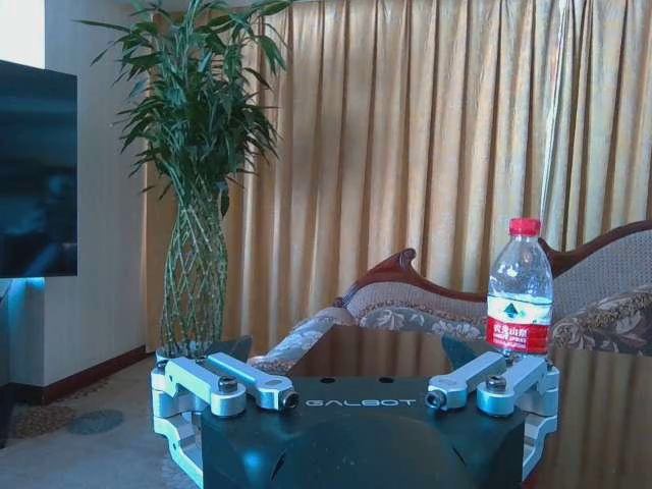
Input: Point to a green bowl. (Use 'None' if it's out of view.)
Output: None
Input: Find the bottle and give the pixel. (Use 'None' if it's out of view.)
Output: [521, 290]
